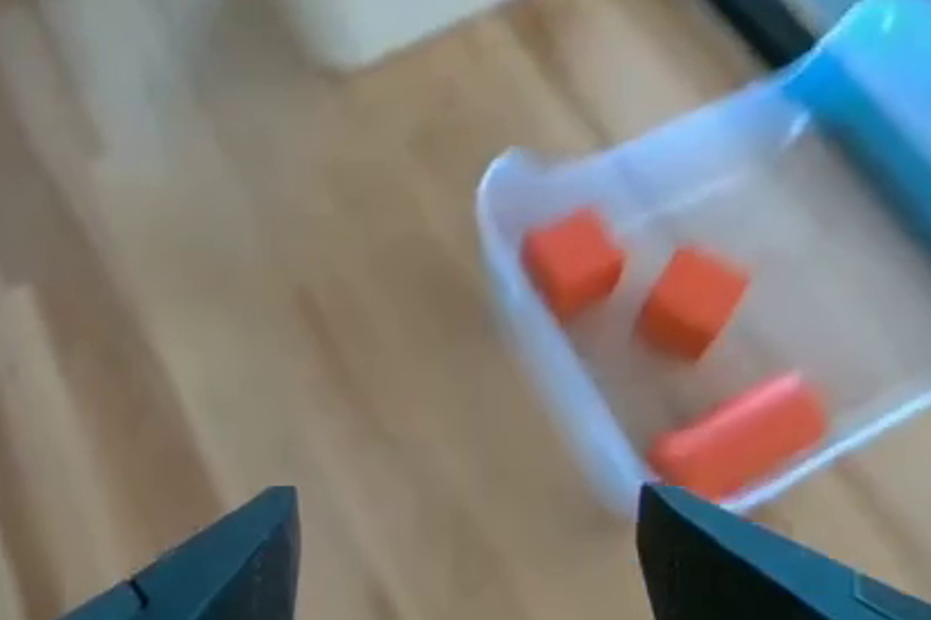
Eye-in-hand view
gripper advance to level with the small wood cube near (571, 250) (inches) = 8.1
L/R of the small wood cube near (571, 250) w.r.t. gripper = right
